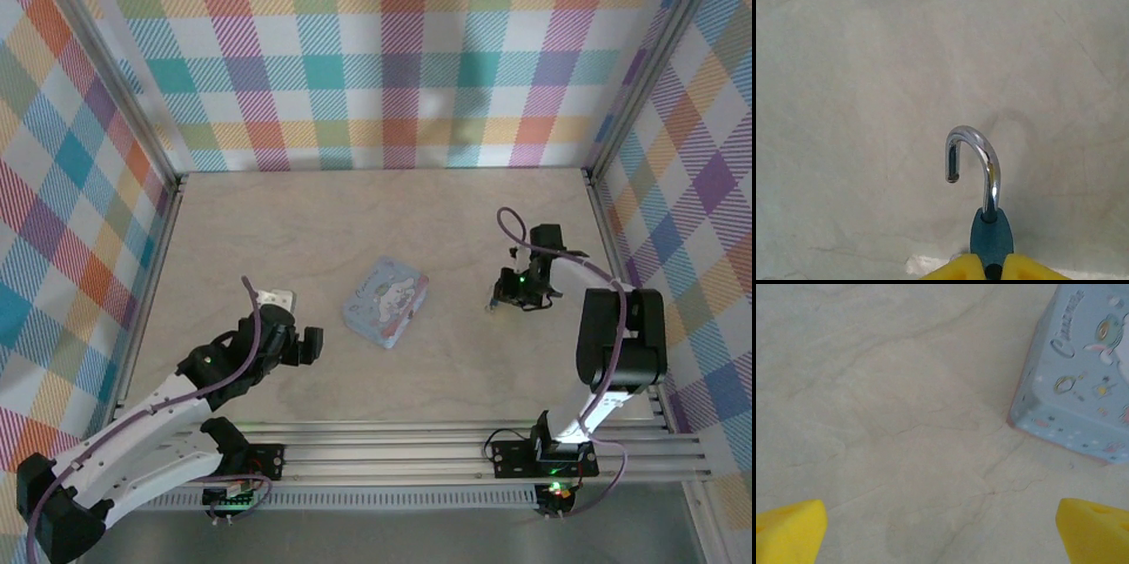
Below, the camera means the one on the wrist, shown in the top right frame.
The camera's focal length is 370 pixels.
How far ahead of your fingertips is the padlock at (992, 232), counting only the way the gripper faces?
1.6cm
